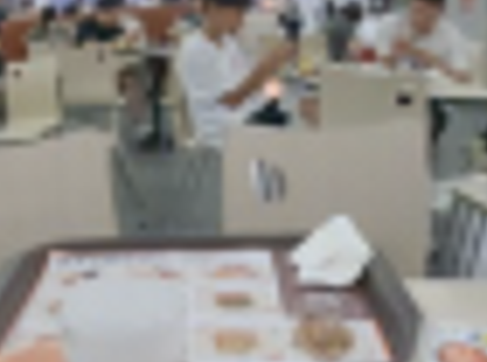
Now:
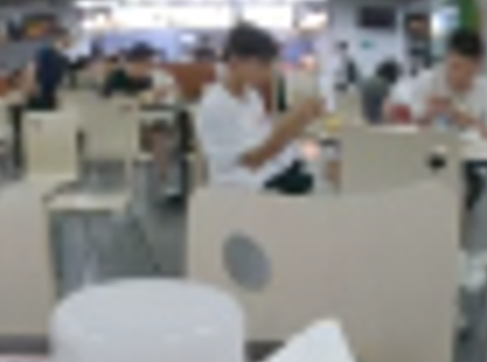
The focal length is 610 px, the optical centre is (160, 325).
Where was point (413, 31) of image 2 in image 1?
out of view
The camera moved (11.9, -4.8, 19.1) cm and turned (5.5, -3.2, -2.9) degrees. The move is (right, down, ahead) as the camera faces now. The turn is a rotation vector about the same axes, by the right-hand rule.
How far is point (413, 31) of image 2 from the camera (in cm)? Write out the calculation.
Same point in image 1: out of view, so can't triangulate
Estimated depth ≈ 676.3 cm
